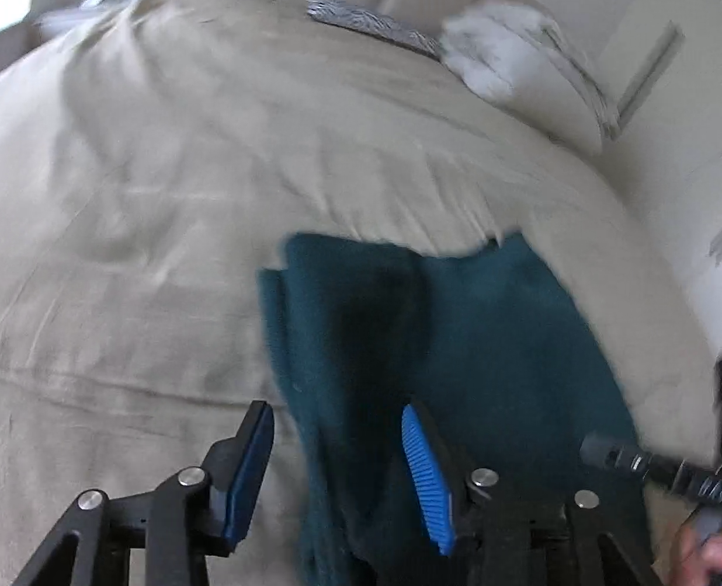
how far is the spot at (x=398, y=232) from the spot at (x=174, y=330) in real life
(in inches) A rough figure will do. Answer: Approx. 8 inches.
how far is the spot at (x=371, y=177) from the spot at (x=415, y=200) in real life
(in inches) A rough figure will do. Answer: Approx. 2 inches.
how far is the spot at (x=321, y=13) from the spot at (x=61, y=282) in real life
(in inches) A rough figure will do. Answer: Approx. 59 inches.
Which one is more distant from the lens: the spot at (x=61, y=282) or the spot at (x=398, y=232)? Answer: The spot at (x=398, y=232).
